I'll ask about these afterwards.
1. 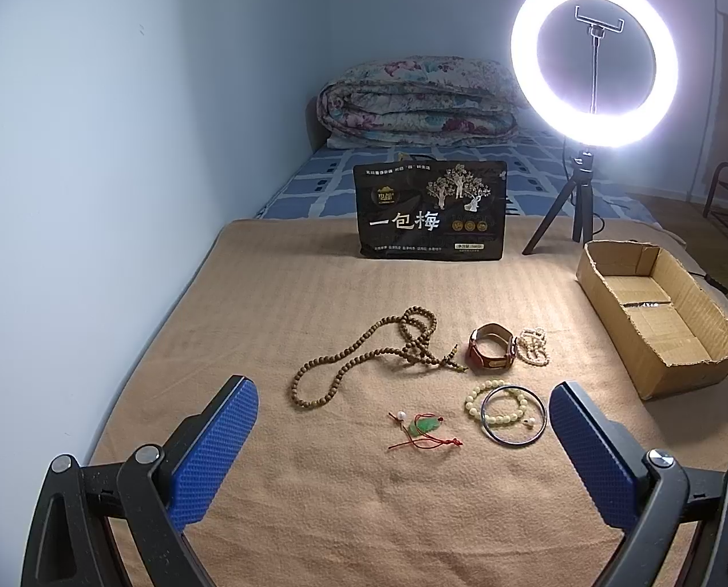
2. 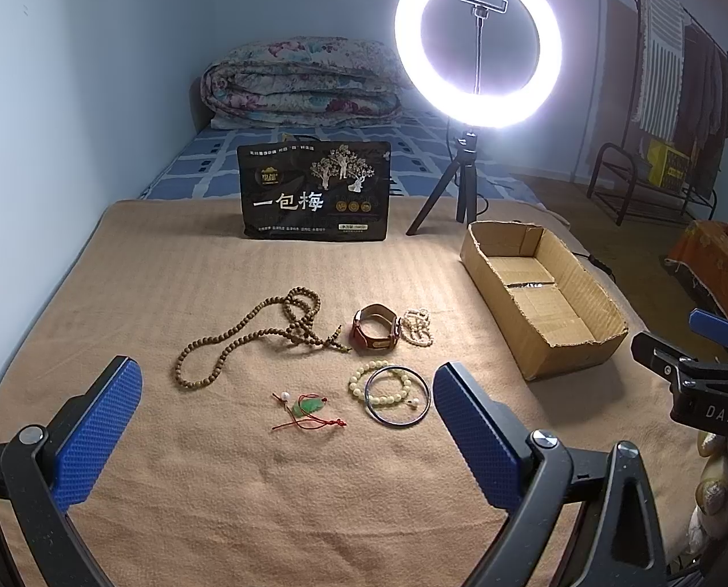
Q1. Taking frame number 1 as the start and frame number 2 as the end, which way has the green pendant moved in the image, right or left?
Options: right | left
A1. left

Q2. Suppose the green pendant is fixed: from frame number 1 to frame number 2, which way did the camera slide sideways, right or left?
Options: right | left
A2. right

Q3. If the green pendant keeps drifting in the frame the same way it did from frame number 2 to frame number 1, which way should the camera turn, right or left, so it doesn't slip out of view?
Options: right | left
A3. right

